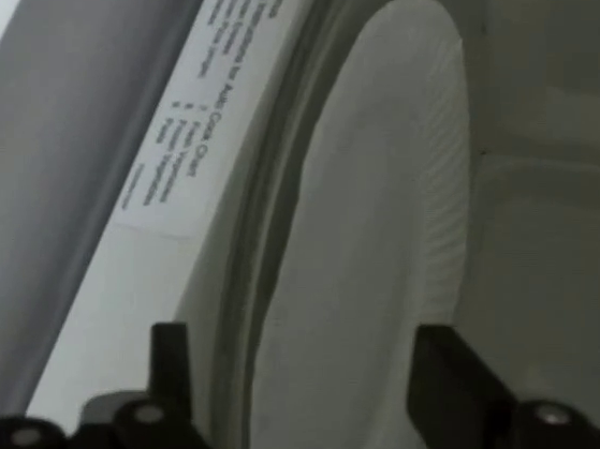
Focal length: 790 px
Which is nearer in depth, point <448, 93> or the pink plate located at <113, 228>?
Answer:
No pink plate in view
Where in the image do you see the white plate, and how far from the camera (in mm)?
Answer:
<370, 240>, 276 millimeters
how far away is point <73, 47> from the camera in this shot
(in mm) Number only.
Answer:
201
